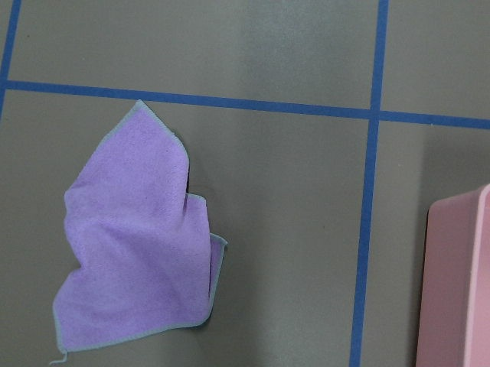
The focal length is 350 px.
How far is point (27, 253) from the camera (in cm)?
37.0
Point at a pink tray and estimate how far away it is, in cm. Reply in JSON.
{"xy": [455, 313], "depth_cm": 26.5}
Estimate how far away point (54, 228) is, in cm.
37.2
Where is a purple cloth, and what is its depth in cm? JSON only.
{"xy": [147, 251], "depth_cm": 33.1}
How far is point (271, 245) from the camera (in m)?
0.35
